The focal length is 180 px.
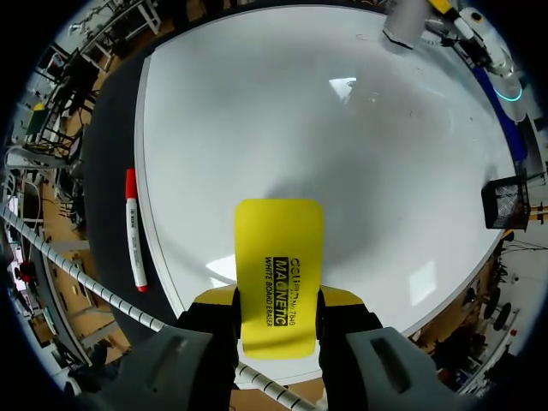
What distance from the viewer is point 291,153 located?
6.30 inches

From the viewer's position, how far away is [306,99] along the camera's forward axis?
0.163 meters

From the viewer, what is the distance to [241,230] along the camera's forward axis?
0.291 feet

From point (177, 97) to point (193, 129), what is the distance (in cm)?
6.7

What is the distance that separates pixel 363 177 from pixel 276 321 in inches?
5.61

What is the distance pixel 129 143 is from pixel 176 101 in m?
0.086

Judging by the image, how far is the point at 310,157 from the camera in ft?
0.522

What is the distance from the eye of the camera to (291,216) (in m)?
0.090

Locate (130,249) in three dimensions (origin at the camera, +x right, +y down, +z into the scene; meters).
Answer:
(-0.172, 0.046, 0.153)

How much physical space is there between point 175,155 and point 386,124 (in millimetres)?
234

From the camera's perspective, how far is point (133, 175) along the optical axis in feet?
0.531

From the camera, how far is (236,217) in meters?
0.089

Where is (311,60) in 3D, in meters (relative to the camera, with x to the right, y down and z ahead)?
(0.041, -0.188, 0.167)

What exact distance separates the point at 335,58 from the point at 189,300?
33.8cm

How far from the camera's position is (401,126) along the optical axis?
160 mm

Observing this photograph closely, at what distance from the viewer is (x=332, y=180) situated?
15.8 cm

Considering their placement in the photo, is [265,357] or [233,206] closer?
[265,357]

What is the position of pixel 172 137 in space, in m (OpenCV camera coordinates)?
(-0.118, -0.080, 0.165)

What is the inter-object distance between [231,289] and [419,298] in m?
0.215

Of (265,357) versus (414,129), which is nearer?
(265,357)

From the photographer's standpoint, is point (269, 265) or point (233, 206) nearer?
point (269, 265)
